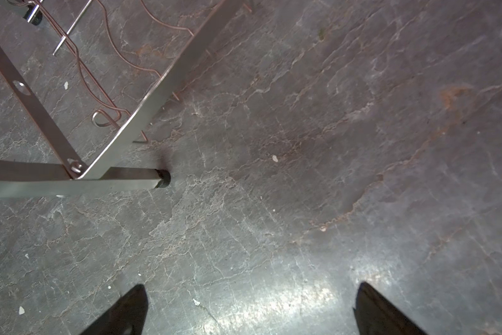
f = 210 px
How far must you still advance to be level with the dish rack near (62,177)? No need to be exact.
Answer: Approx. 4 centimeters.
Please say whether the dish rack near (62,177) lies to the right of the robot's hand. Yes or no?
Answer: No.
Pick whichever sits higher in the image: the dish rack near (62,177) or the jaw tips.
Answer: The dish rack near (62,177).
